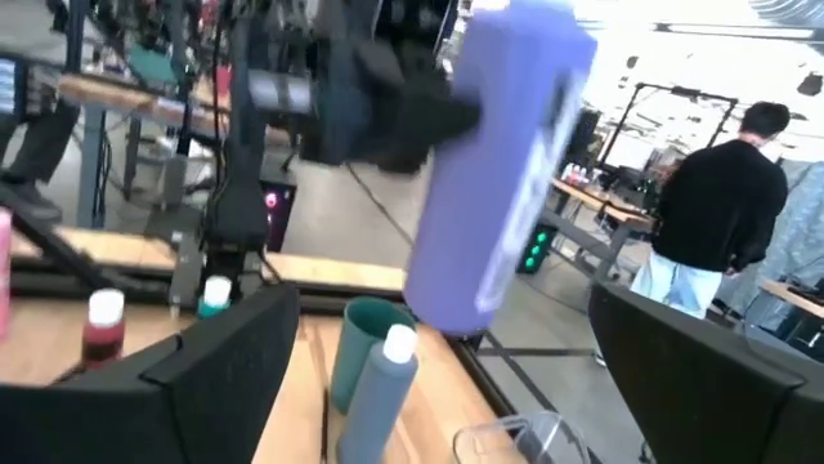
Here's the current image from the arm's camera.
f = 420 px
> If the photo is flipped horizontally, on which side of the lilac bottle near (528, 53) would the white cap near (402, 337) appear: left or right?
right
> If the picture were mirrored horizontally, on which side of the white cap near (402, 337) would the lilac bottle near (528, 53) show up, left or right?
left
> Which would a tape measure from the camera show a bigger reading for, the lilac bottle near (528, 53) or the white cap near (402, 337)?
the white cap
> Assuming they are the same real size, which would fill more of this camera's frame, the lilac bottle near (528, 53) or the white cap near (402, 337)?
the lilac bottle
